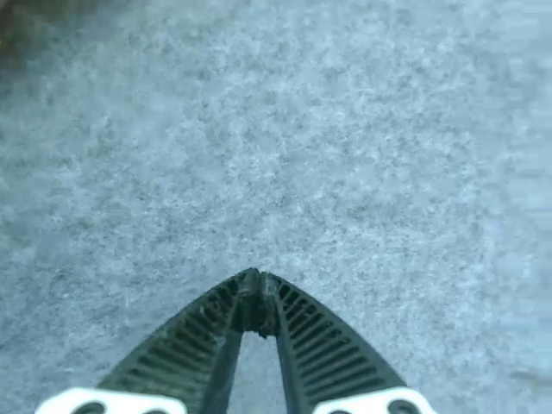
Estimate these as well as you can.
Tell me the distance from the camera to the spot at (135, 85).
5.5 in
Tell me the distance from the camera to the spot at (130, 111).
5.5 in
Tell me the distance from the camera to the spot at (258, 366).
5.3 in
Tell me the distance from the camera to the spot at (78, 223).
5.2 in
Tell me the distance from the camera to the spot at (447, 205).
5.9 in
